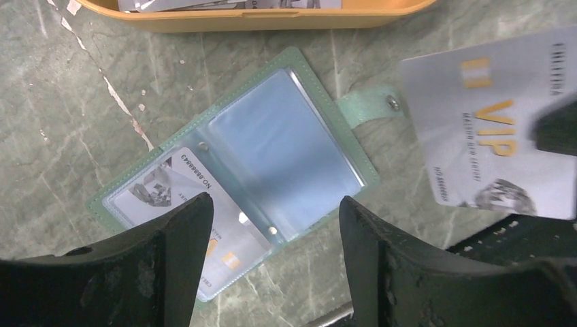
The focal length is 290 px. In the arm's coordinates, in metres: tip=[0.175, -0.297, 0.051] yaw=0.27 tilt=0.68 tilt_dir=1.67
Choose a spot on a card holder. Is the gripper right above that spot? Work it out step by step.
Card holder: pixel (267, 152)
Spot straight below the gripper: (270, 181)
Gap right in the picture: about -0.001 m
Gap up in the picture: about 0.018 m
Picture right, in the arm's axes = (cos(yaw), sin(yaw)) = (cos(0.27), sin(0.27)) = (0.964, 0.267)
Picture up, in the arm's axes = (-sin(yaw), cos(yaw)) = (-0.267, 0.964)
Move = gap right * picture right + gap up * picture up = -0.001 * (0.964, 0.267) + 0.018 * (-0.267, 0.964) = (-0.006, 0.017) m
Target = tip + move = (0.175, -0.297) + (-0.006, 0.017) = (0.169, -0.280) m
Distance to move = sqrt((-0.006)^2 + 0.017^2) = 0.018 m
Lined up (within 0.02 m)? 0.018 < 0.02, so yes
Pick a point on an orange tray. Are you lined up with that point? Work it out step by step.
Orange tray: pixel (363, 13)
Spot straight below the gripper: (270, 181)
Gap right in the picture: about 0.040 m
Gap up in the picture: about 0.088 m
Picture right, in the arm's axes = (cos(yaw), sin(yaw)) = (cos(0.27), sin(0.27)) = (0.964, 0.267)
Picture up, in the arm's axes = (-sin(yaw), cos(yaw)) = (-0.267, 0.964)
Move = gap right * picture right + gap up * picture up = 0.040 * (0.964, 0.267) + 0.088 * (-0.267, 0.964) = (0.015, 0.096) m
Target = tip + move = (0.175, -0.297) + (0.015, 0.096) = (0.190, -0.201) m
Distance to move = sqrt(0.015^2 + 0.096^2) = 0.097 m
Lined up (within 0.02 m)? 0.097 >= 0.02, so no
